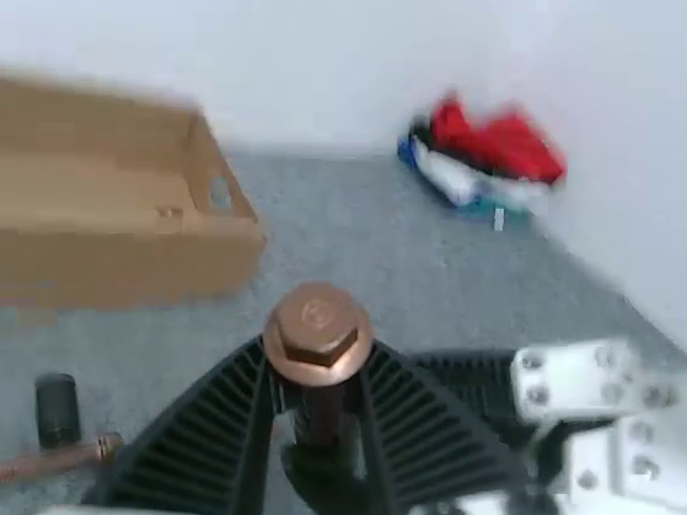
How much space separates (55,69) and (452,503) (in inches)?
20.49

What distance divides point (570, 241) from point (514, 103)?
0.207 m

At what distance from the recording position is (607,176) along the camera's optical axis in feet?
2.273

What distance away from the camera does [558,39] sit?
72.1 centimetres

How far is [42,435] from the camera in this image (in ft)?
0.790

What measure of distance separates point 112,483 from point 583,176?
73.2 cm

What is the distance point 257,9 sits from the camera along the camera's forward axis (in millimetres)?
535

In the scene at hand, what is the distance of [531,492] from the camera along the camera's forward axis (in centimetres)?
7.8

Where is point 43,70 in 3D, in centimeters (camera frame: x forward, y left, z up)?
(47.6, 25.8, 16.1)

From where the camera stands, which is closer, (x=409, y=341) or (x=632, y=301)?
(x=409, y=341)

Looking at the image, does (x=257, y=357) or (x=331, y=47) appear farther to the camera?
(x=331, y=47)

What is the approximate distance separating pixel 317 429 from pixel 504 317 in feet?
1.406

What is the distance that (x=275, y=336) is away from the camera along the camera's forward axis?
119mm

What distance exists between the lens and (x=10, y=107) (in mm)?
392

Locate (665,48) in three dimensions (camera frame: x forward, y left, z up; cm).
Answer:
(62.6, -36.1, 23.5)

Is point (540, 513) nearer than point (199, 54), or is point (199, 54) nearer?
point (540, 513)

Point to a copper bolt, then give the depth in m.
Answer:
(316, 337), 0.112 m

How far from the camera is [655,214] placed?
0.656 meters
